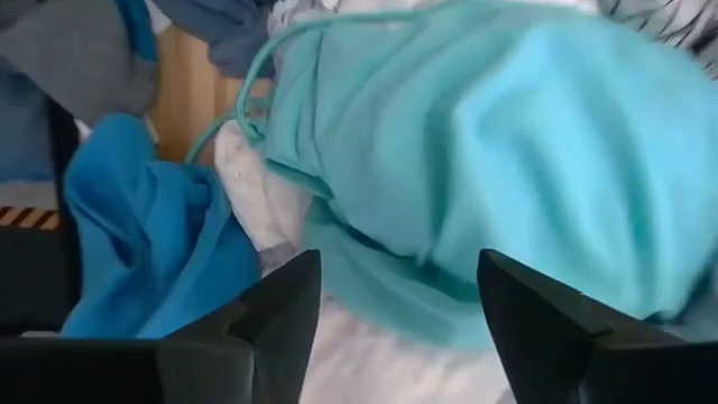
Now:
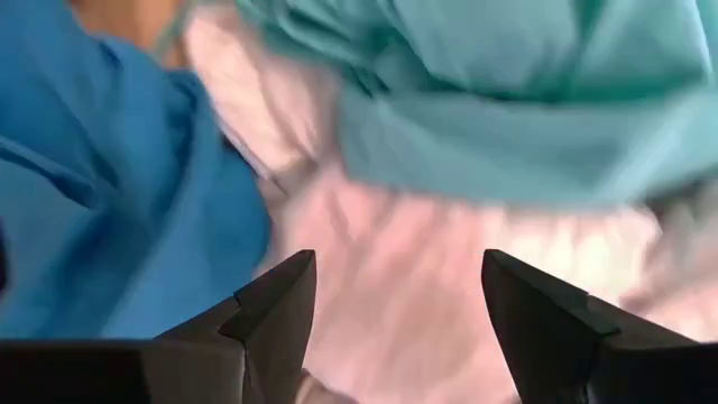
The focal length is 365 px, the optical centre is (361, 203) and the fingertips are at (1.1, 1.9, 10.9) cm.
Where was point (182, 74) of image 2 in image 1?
[207, 171]
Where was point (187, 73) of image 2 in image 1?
[212, 169]
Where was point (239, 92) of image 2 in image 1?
[246, 189]
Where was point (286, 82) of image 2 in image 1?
[279, 190]
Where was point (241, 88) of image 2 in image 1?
[248, 186]
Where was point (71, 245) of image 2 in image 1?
[116, 287]
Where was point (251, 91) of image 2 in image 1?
[255, 190]
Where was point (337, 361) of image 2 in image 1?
out of view
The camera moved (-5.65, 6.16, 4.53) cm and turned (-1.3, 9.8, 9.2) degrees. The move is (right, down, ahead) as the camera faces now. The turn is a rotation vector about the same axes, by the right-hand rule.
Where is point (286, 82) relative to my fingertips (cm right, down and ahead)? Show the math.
In image 1: (279, 190)
Lens distortion: small
Corrected for the turn = (279, 190) rotated by (1.3, -9.8, -9.2) degrees = (208, 200)
Disparity in y = 200 − 82 = 118 px
Pixels from centre = 200 − 203 = -3 px
Depth = (focal length × move down − pixels from centre × move ahead) ÷ disparity = (365 × 6.16 − (-3) × 4.53) ÷ 118 = (2248.4 − (-13.59)) ÷ 118 = 2261.99 ÷ 118 = 19.2 cm
Right of the camera = (x − centre x) × depth ÷ focal length = (286 − 361) × 19.2 ÷ 365 = -3.9 cm
Down from the camera = (y − centre y) × depth ÷ focal length = (82 − 203) × 19.2 ÷ 365 = -6.4 cm
From the fingertips = (right, down, depth) − fingertips = (-3.9, -6.4, 19.2) − (1.1, 1.9, 10.9) = (-5.0, -8.3, 8.3) cm
Between the fingers? no
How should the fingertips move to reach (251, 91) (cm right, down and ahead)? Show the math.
In image 1: (255, 190)
Lens distortion: small
Corrected for the turn = (255, 190) rotated by (1.3, -9.8, -9.2) degrees = (182, 204)
Disparity in y = 204 − 91 = 113 px
Pixels from centre = 204 − 203 = 1 px
Depth = (focal length × move down − pixels from centre × move ahead) ÷ disparity = (365 × 6.16 − 1 × 4.53) ÷ 113 = (2248.4 − 4.53) ÷ 113 = 2243.87 ÷ 113 = 19.9 cm
Right of the camera = (x − centre x) × depth ÷ focal length = (251 − 361) × 19.9 ÷ 365 = -6.0 cm
Down from the camera = (y − centre y) × depth ÷ focal length = (91 − 203) × 19.9 ÷ 365 = -6.1 cm
From the fingertips = (right, down, depth) − fingertips = (-6.0, -6.1, 19.9) − (1.1, 1.9, 10.9) = (-7.1, -8.0, 9.0) cm
Between the fingers? no
